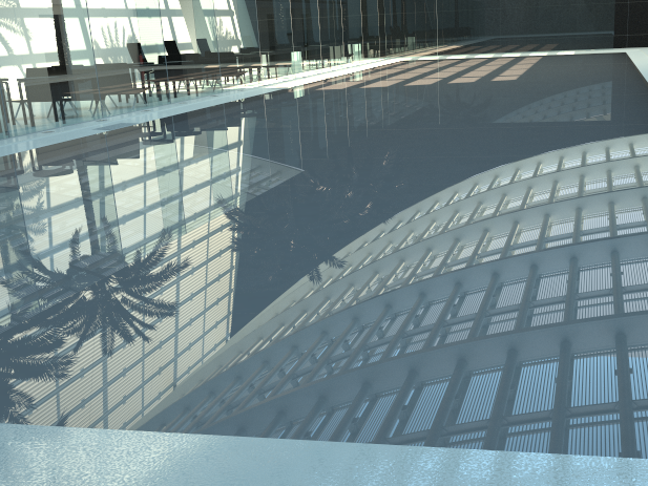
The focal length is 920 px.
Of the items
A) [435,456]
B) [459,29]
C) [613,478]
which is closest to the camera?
[613,478]

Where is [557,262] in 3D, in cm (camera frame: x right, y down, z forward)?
(143, 12, 555)

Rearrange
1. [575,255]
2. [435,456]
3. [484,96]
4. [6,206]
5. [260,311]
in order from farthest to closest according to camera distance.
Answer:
[484,96] → [6,206] → [575,255] → [260,311] → [435,456]

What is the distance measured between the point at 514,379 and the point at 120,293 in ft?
8.69

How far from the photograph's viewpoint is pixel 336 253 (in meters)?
6.13

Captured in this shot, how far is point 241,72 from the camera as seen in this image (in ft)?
77.1

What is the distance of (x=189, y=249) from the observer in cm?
651

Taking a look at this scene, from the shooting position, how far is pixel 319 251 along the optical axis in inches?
245

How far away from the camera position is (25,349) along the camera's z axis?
15.0ft

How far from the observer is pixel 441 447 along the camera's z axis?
3.17 meters

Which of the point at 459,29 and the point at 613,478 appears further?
the point at 459,29

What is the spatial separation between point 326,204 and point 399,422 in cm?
462

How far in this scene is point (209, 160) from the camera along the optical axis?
1110 cm

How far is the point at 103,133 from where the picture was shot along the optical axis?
14794mm

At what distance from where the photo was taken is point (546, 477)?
2.88 m

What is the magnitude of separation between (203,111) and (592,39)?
23664 millimetres

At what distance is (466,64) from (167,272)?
26944 mm

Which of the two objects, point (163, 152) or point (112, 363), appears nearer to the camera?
point (112, 363)

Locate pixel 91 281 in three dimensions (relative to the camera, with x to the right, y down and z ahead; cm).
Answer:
(-143, 25, 579)

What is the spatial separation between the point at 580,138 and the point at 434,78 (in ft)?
45.6

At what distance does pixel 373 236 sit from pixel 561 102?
10516 mm

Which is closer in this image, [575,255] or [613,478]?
[613,478]

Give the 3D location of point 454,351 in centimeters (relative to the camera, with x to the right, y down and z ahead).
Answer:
(59, 49, 414)
